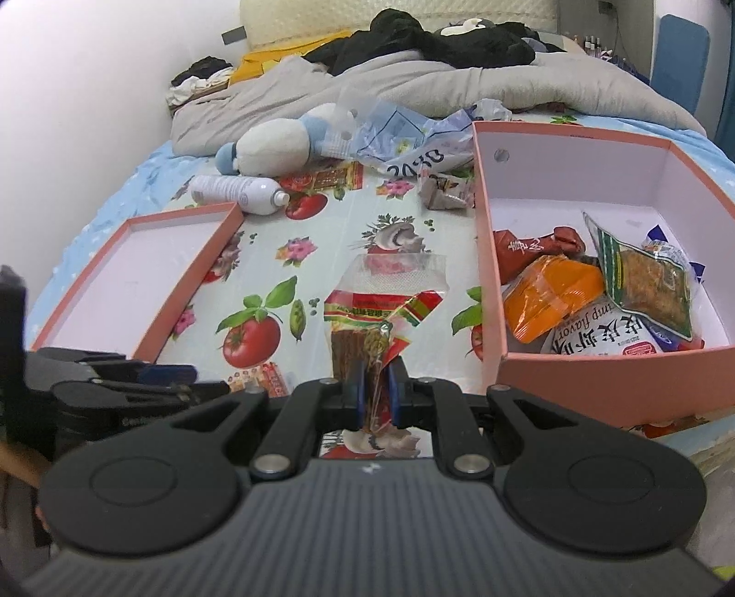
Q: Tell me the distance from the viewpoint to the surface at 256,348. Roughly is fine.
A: 33 centimetres.
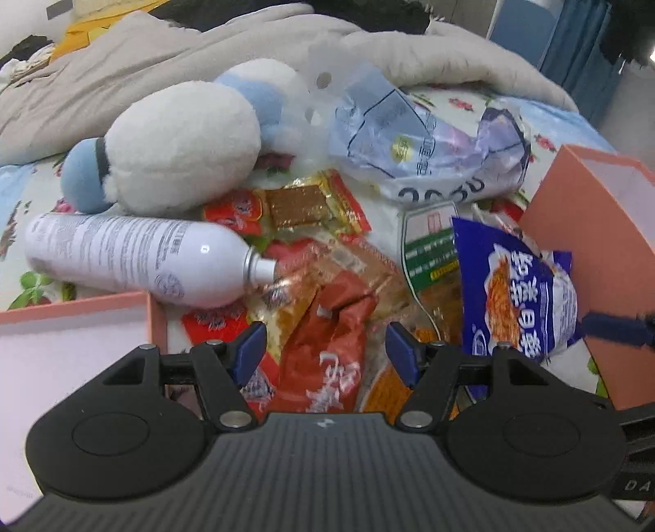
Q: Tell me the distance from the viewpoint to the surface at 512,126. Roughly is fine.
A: 26 centimetres.
